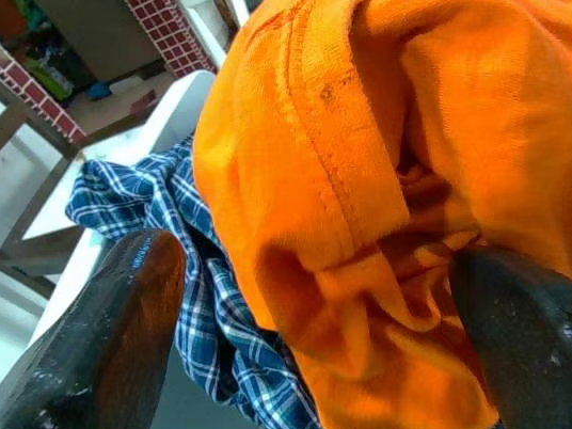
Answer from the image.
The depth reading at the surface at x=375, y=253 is 8.8 cm.
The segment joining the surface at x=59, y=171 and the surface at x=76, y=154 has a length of 5.4 cm.
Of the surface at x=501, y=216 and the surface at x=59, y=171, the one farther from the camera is the surface at x=59, y=171.
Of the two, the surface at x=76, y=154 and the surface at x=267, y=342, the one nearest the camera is the surface at x=267, y=342.
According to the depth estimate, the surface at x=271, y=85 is 8.7 cm from the camera.
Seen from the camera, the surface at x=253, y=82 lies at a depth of 9.0 cm.
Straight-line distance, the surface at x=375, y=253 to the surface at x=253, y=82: 4.3 cm.
